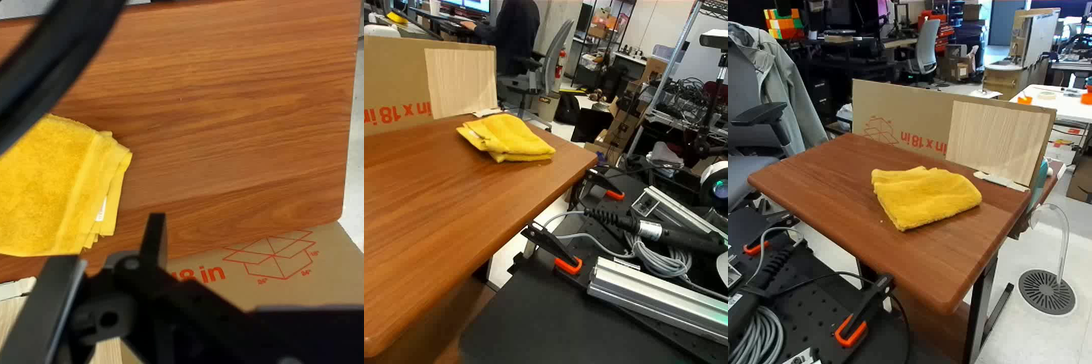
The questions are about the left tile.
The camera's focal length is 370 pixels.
**The towel @ (33, 192) vs the spot at (288, 215): is the first one farther from the camera? (yes/no)**
no

**How far does the camera sit from the bench @ (234, 116)?**
roughly 46.7 centimetres

**Range to the spot at (274, 157)?**
roughly 50.2 centimetres

**Need to know if the spot at (138, 267) is further from the camera than the spot at (25, 256). (yes/no)**
no

**What is the distance between the bench @ (234, 116) and the towel @ (33, 192), measured point to point?**
roughly 25.7 centimetres

**From the camera's point of view, which is nearer: the spot at (5, 225) or the spot at (284, 191)?**
the spot at (5, 225)

**Is the camera more than 37 centimetres away from the spot at (226, 125)? (yes/no)**
yes

